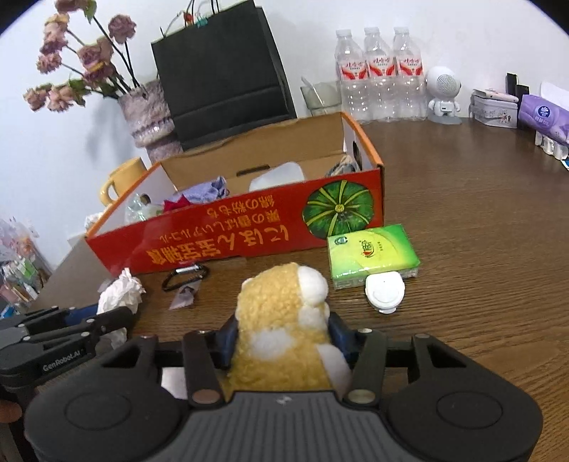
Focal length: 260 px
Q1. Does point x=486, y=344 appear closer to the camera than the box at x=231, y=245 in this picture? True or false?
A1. true

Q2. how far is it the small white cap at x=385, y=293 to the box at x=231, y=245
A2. 14.5 cm

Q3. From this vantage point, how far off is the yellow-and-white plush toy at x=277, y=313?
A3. 11.2 cm

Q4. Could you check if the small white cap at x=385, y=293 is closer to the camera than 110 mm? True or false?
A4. false

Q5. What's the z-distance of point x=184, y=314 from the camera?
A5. 22.2 cm

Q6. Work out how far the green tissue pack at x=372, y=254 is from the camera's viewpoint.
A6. 19.2 cm

